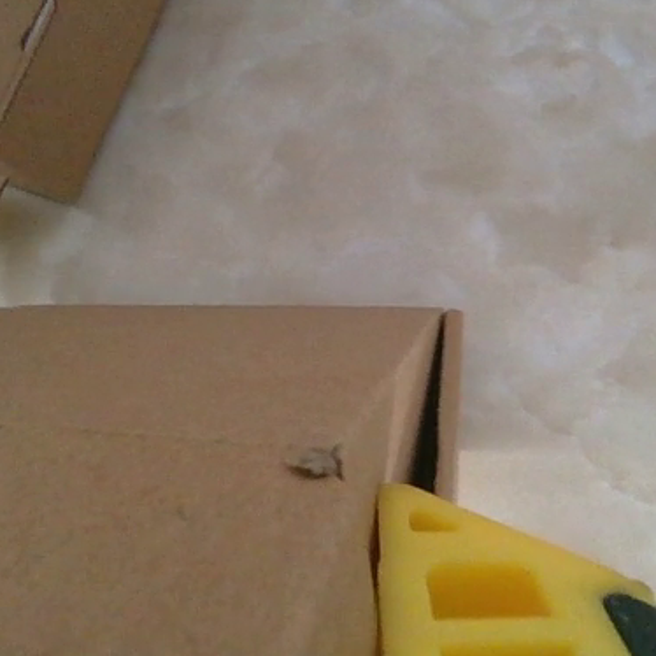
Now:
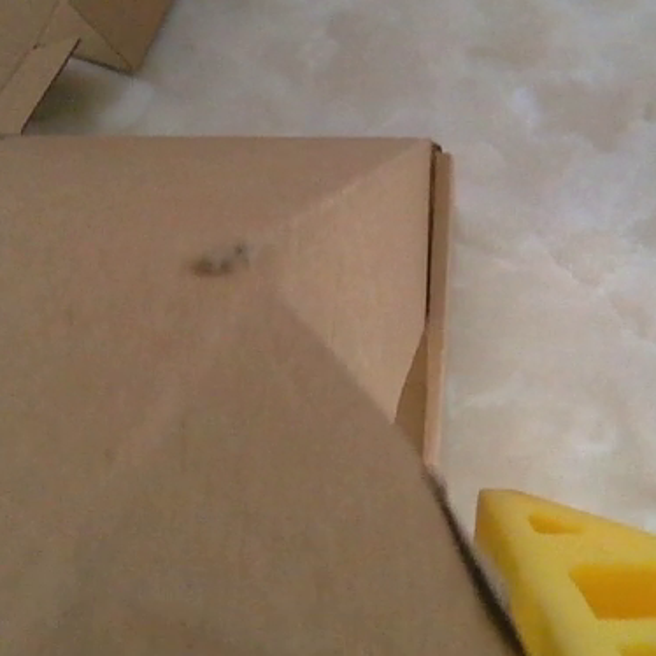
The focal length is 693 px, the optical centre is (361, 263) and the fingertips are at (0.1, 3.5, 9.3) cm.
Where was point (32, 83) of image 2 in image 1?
out of view
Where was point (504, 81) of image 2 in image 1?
[462, 207]
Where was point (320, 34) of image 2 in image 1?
[266, 158]
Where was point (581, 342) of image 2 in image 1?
[555, 497]
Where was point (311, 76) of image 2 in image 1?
[259, 204]
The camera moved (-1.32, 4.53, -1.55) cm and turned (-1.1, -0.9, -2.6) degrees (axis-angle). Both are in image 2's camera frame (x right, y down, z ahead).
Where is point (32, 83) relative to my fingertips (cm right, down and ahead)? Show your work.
Match in image 1: out of view, so can't triangulate
Estimated depth ≈ 26.8 cm
Right of the camera ≈ -12.9 cm
Down from the camera ≈ -7.0 cm
Offset = (right, down, depth) - fingertips = (-12.9, -7.0, 26.8) - (0.1, 3.5, 9.3) = (-13.0, -10.5, 17.5) cm
Between the fingers? no
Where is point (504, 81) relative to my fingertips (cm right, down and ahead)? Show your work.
Match in image 1: (462, 207)
Lens distortion: small
Corrected for the turn = (462, 207) rotated by (1.1, 0.9, 2.6) degrees = (476, 198)
Disparity in y = 198 - 81 = 117 px
Pixels from centre = 198 - 263 = -65 px
Depth = (focal length × move down - pixels from centre × move ahead) / disparity = (693 × 4.53 - (-65) × (-1.55)) / 117 = (3139.29 - 100.75) / 117 = 3038.54 / 117 = 26.0 cm
Right of the camera = (x - centre x) × depth / focal length = (504 - 361) × 26.0 / 693 = 5.4 cm
Down from the camera = (y - centre y) × depth / focal length = (81 - 263) × 26.0 / 693 = -6.8 cm
Offset = (right, down, depth) - fingertips = (5.4, -6.8, 26.0) - (0.1, 3.5, 9.3) = (5.3, -10.3, 16.7) cm
Between the fingers? no
